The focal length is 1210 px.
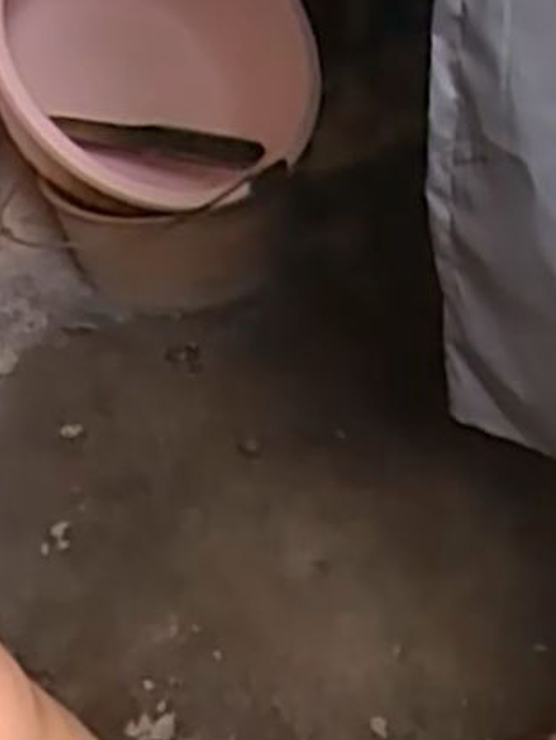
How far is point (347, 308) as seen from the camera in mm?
1176

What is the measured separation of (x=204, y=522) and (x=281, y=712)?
7.17 inches

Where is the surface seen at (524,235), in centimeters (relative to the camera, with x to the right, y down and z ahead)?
(11.7, -6.4, 58.9)

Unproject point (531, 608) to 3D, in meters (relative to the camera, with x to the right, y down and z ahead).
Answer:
(0.188, 0.178, 0.908)

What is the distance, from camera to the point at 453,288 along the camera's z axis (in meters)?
0.657

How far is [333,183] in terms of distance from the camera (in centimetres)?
137.6

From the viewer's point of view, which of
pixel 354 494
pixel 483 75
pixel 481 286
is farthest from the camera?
pixel 354 494

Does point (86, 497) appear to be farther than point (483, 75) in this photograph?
Yes

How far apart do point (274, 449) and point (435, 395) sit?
0.146 metres

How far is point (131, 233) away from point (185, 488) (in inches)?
10.69

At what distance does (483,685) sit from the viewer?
0.881m

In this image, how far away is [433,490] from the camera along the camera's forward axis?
98.9cm

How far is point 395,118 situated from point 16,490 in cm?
64.8

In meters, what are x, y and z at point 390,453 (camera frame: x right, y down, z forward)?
(0.094, 0.070, 1.020)

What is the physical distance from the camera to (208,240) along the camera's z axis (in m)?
1.153

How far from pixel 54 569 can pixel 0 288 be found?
0.416 metres

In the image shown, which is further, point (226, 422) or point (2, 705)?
point (226, 422)

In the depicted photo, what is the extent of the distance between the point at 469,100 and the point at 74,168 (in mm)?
596

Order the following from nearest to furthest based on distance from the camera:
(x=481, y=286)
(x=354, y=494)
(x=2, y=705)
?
(x=2, y=705) < (x=481, y=286) < (x=354, y=494)

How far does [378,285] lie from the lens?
47.27 inches

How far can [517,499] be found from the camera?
38.34 inches

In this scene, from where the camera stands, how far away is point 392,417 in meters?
1.050
